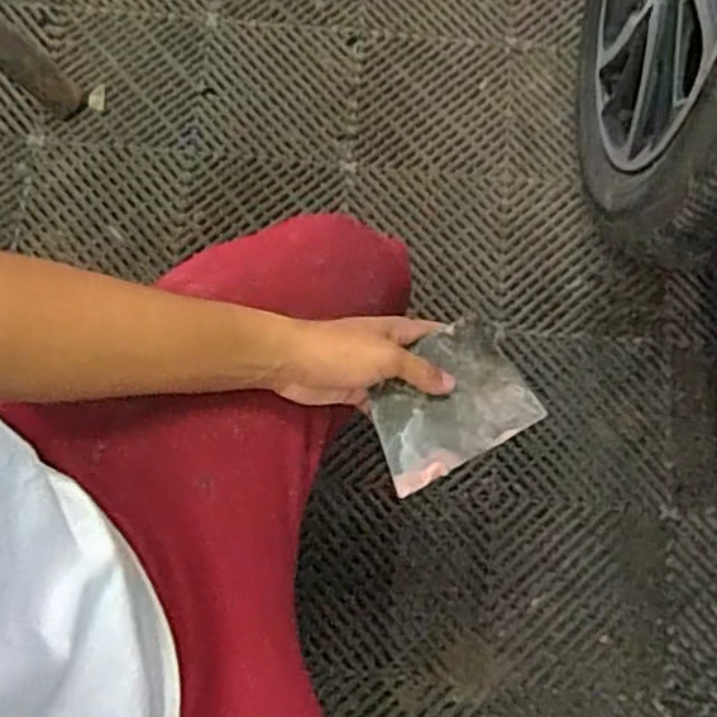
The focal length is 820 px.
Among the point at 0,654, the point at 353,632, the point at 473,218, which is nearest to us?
the point at 0,654

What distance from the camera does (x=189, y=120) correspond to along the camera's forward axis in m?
1.06

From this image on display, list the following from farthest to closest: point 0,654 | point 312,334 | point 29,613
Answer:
point 312,334 > point 29,613 > point 0,654

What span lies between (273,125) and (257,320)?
0.57 m

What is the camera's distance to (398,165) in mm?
1047

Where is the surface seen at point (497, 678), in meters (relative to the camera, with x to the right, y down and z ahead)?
(0.151, 0.348, 0.892)

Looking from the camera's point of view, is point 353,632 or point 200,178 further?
point 200,178

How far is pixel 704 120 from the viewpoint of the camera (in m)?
0.65

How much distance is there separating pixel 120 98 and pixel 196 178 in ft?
0.51

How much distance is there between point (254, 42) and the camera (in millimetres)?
1094

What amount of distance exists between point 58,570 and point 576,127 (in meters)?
0.87

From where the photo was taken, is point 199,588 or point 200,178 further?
point 200,178

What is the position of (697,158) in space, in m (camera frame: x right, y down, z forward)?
(0.276, -0.163, 0.669)

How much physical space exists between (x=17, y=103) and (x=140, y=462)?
66.8 cm

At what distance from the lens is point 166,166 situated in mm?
1037

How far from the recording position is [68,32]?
107.9 cm

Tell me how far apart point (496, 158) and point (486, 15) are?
0.22m

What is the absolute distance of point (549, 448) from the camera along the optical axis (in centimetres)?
95.4

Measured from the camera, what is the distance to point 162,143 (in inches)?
41.12

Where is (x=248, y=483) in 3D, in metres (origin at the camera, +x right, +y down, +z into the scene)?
(-0.082, 0.093, 0.609)

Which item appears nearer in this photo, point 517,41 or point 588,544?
point 588,544

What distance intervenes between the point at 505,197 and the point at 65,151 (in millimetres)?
562

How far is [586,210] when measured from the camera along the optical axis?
103.9 cm
